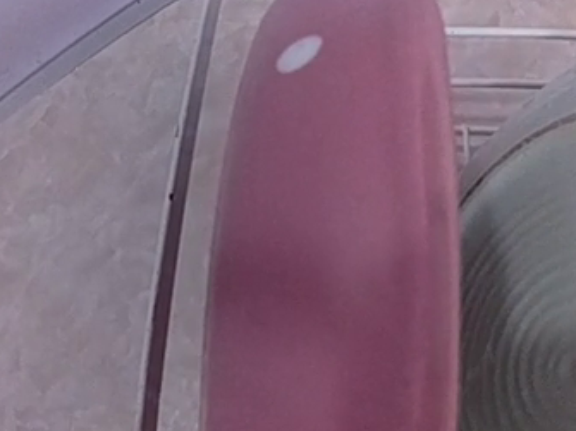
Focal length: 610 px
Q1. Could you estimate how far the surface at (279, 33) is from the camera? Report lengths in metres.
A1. 0.081 metres.

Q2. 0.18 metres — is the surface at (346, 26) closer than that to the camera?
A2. Yep.

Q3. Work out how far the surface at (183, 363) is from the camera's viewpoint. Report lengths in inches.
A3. 10.2 inches.

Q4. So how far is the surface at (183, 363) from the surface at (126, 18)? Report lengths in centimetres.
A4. 21.1 centimetres.

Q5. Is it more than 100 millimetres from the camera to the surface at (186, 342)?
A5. Yep.

